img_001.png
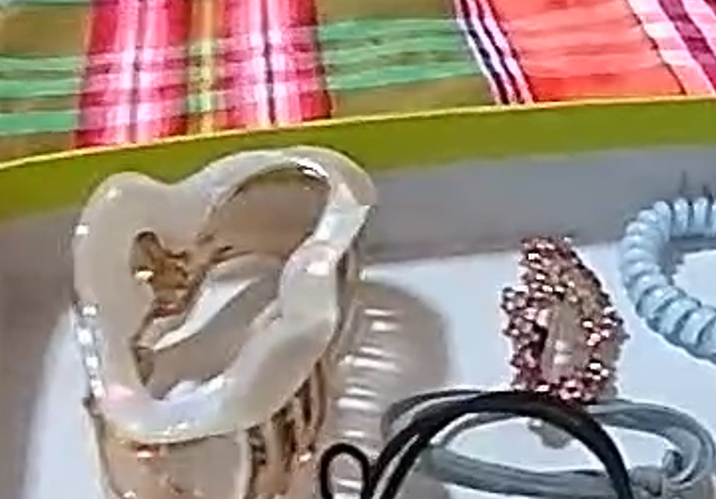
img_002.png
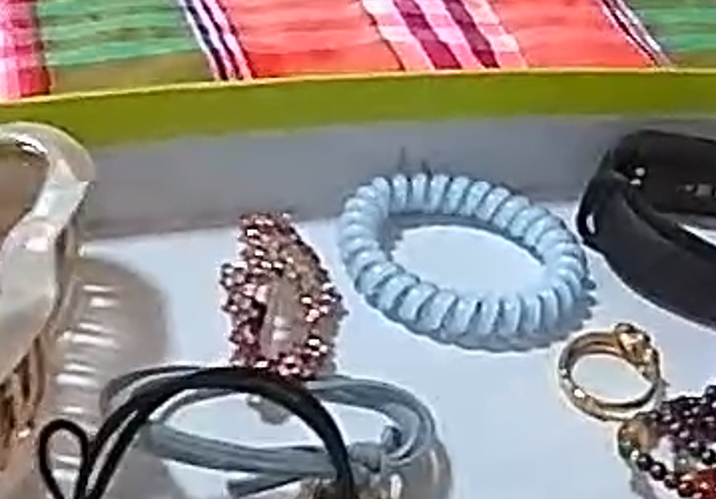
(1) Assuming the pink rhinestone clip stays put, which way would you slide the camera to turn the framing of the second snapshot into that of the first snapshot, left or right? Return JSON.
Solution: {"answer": "left"}
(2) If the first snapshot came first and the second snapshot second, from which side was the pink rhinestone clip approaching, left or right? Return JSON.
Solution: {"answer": "right"}
